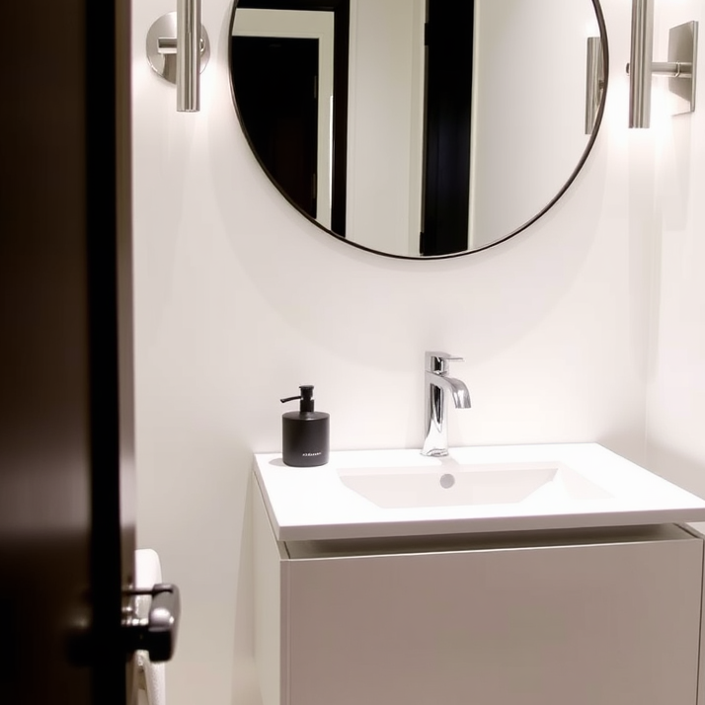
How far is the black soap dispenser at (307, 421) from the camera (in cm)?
182.1
